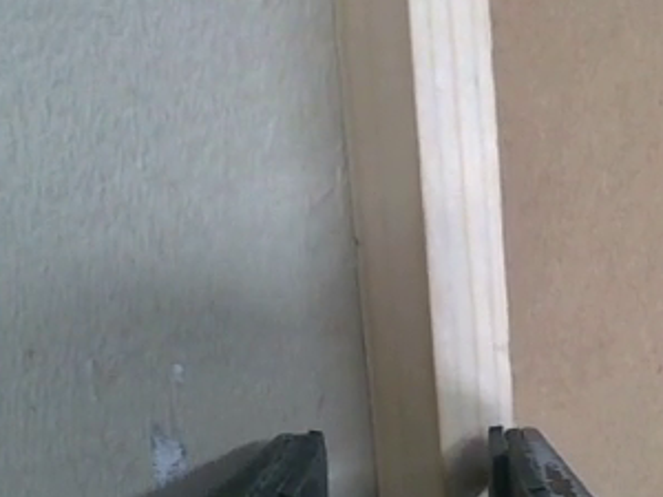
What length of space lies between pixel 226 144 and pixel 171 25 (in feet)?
0.059

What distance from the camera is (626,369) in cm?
18.7

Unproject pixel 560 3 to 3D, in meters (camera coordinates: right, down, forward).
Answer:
(0.041, -0.044, 0.168)

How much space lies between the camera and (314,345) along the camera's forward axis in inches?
6.04

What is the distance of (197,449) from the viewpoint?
0.145 meters

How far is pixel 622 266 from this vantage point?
0.183 m

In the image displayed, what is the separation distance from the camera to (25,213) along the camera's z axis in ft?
0.425

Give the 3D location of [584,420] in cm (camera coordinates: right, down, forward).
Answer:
(5.0, 3.4, 18.3)

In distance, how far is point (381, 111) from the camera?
145mm

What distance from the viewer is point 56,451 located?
0.135 m

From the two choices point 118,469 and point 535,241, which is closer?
point 118,469

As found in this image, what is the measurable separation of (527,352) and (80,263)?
8.2 centimetres

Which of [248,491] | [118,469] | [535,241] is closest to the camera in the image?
[248,491]

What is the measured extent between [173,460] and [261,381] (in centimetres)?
1.8

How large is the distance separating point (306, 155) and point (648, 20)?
78mm

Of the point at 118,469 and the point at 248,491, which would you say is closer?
the point at 248,491

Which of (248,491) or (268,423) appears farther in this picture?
(268,423)

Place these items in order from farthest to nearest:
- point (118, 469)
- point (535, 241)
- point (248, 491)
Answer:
point (535, 241) > point (118, 469) > point (248, 491)

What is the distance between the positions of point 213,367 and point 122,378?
14mm

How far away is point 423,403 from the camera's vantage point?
0.489ft

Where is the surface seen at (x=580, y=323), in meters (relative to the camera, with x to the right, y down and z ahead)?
(0.048, 0.015, 0.179)

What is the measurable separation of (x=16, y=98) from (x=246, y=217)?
0.116 ft

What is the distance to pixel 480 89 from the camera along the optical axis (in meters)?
0.144
